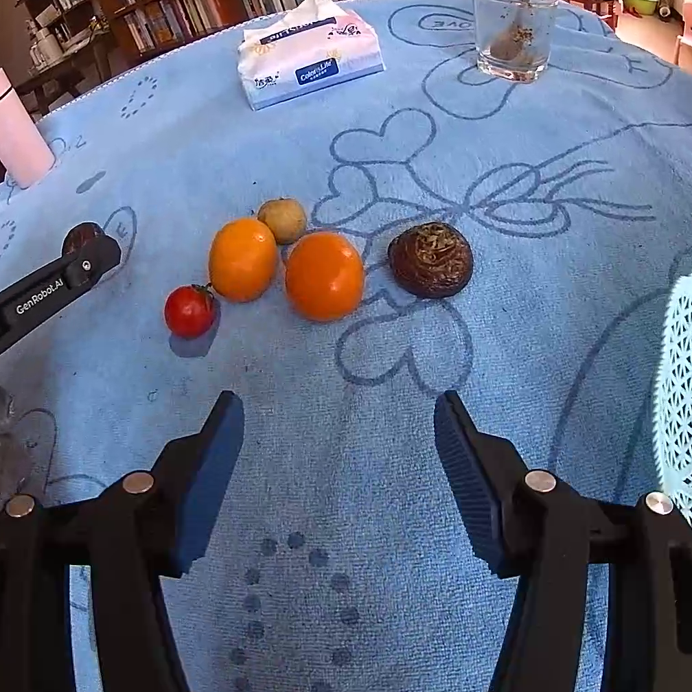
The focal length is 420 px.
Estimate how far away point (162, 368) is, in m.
0.206
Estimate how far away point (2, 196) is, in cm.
41.4
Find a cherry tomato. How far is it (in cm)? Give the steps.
Location: (189, 307)
Opposite edges: (189, 285), (189, 338)
Size in pixels = 338 − 285 = 53 px
Actual size ≈ 2.6 cm
Depth = focal length × actual size ÷ size in pixels = 420 × 2.6 ÷ 53 = 20.6 cm
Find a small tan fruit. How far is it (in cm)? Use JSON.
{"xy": [284, 215], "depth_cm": 22.5}
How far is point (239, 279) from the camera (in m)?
0.203
